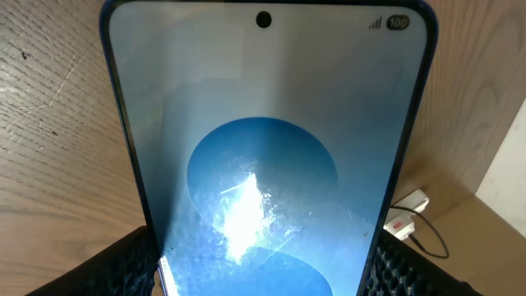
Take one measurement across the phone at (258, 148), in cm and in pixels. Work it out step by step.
Real size ≈ 7.8 cm
Endpoints: (128, 148), (405, 148)
Size in pixels = 405 - 128 = 277 px
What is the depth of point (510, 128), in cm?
54.0
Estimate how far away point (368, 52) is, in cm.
6.2
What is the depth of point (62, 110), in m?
0.156
